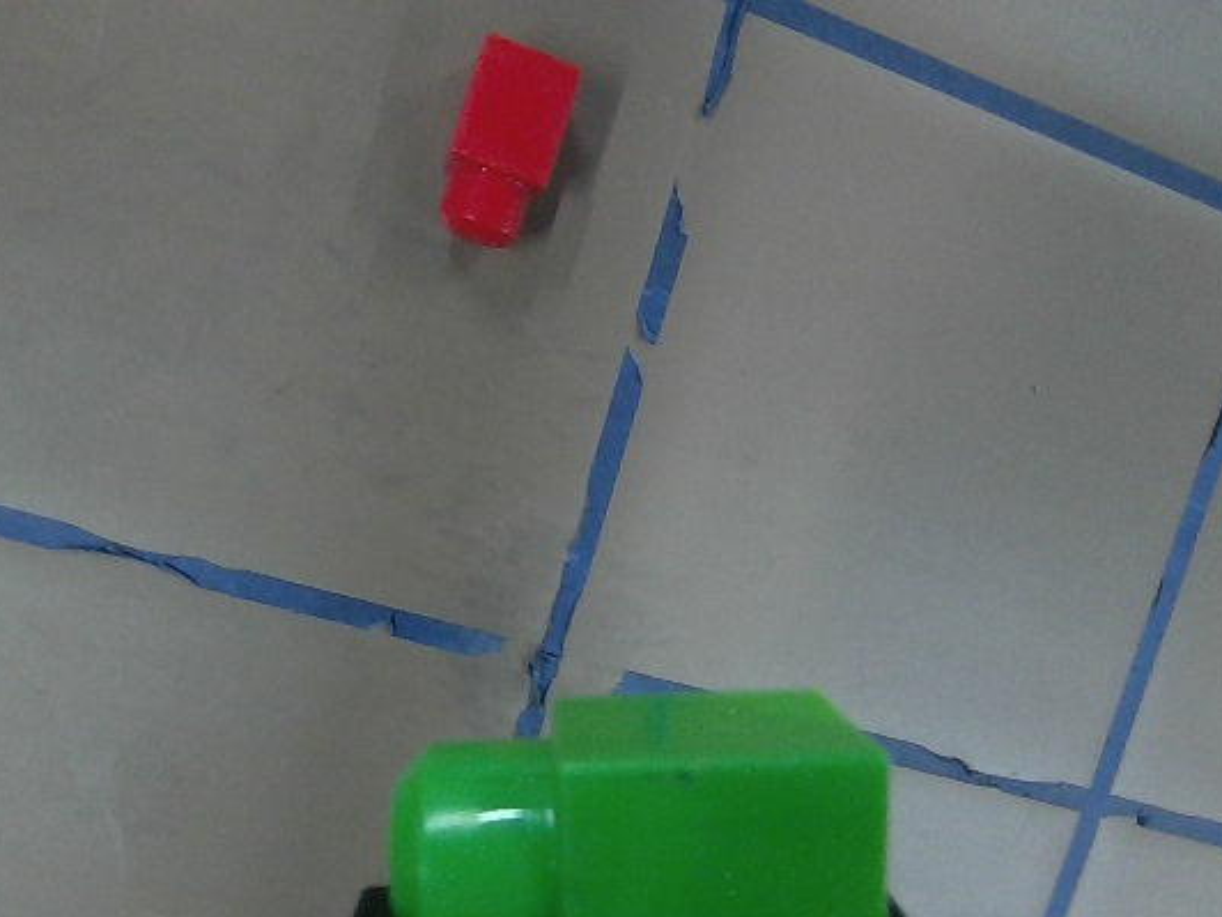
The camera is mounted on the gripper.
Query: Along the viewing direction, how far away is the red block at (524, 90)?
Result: 32.1 centimeters.
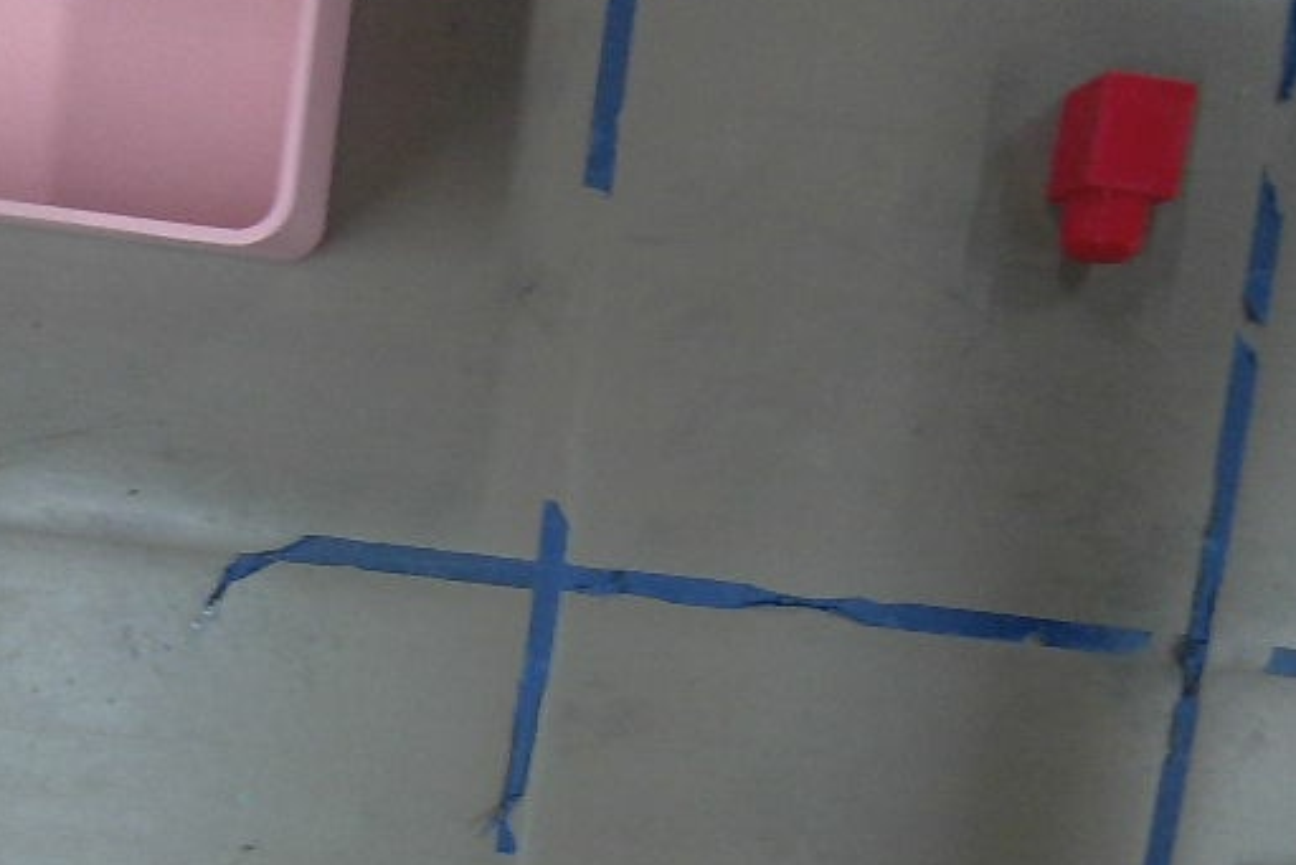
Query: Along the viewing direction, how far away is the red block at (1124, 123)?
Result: 37.9 centimeters.
